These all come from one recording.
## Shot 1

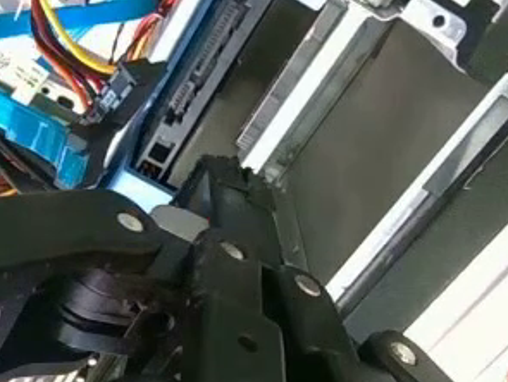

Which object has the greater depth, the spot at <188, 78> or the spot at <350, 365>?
the spot at <188, 78>
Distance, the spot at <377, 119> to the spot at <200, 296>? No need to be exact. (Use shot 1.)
approx. 20 centimeters
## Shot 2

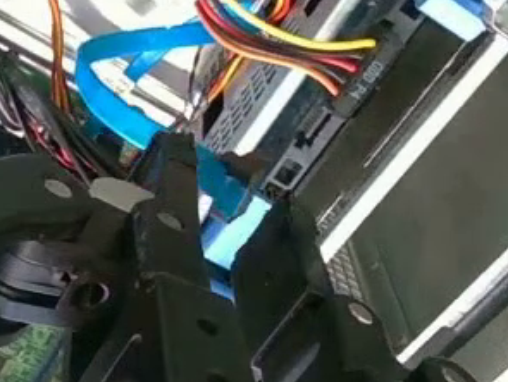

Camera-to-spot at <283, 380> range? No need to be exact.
approx. 12 centimeters
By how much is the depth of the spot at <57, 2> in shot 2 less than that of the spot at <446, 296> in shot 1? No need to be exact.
13 centimeters
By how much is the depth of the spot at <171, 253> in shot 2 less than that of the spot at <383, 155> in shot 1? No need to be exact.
16 centimeters
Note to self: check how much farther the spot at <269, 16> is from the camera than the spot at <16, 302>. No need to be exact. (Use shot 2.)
approx. 15 centimeters
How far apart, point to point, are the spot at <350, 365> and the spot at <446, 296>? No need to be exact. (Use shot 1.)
approx. 34 centimeters
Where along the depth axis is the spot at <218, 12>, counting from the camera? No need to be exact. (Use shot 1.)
approx. 19 centimeters
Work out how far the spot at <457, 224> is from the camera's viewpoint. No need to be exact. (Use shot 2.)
approx. 27 centimeters
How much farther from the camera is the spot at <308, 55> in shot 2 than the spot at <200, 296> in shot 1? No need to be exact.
9 centimeters
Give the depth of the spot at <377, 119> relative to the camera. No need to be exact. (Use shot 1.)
approx. 29 centimeters
